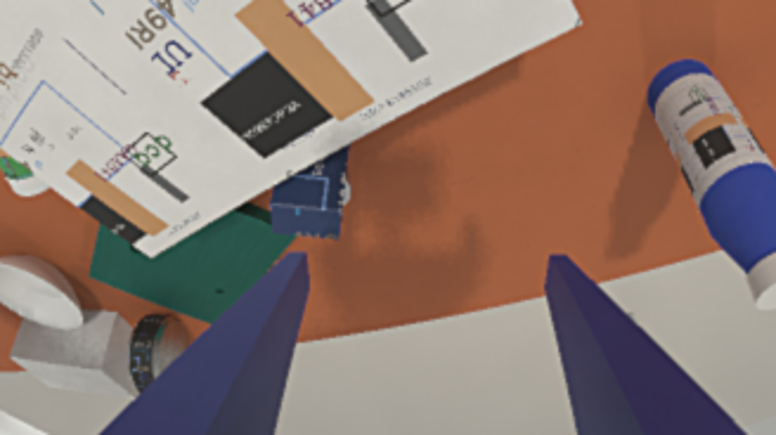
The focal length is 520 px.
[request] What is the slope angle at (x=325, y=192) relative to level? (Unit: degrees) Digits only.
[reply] 90
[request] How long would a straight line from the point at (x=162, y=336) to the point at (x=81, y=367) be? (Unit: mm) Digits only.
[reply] 112
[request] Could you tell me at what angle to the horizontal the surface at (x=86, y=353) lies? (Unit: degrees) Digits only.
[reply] 90
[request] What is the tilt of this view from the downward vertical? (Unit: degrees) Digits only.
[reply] 50
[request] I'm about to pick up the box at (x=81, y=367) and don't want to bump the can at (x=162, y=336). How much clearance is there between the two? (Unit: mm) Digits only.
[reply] 40
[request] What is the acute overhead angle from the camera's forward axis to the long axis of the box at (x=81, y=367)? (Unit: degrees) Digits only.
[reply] 84
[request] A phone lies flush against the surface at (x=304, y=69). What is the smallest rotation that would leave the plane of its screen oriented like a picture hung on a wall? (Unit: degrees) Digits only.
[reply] 90
